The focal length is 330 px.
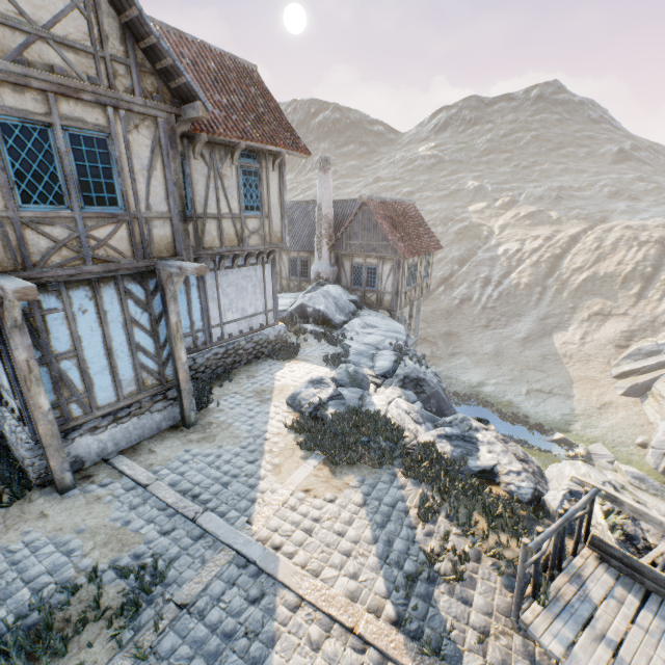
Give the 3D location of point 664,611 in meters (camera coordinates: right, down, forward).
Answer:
(3.81, 3.20, 3.81)

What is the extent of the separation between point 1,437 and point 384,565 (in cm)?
851

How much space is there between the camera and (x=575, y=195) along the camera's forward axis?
194ft

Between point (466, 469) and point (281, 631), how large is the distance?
4.39 m

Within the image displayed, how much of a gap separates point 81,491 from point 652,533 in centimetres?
983

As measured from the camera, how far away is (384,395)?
930cm

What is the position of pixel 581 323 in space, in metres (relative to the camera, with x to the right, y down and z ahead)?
(25.63, -0.91, 34.25)

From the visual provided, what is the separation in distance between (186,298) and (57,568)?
6.63 m

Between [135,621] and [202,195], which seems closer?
[135,621]

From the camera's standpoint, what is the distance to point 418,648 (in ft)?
12.7

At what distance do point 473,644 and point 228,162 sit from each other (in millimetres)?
11178

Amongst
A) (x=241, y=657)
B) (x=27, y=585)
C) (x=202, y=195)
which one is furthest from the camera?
(x=202, y=195)

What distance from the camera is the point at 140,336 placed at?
7.43m

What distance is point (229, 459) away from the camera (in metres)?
7.25

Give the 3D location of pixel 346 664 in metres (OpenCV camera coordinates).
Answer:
(0.17, 3.93, 3.94)

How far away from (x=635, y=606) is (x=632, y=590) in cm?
23

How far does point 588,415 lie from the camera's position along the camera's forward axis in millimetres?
24875

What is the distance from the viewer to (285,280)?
23.0m

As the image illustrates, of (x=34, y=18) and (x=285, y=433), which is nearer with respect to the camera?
(x=34, y=18)

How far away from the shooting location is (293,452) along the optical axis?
295 inches

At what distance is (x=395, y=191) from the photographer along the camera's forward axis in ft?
245

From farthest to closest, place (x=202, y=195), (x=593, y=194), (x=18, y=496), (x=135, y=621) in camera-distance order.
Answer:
1. (x=593, y=194)
2. (x=202, y=195)
3. (x=18, y=496)
4. (x=135, y=621)

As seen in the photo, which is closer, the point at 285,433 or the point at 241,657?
the point at 241,657
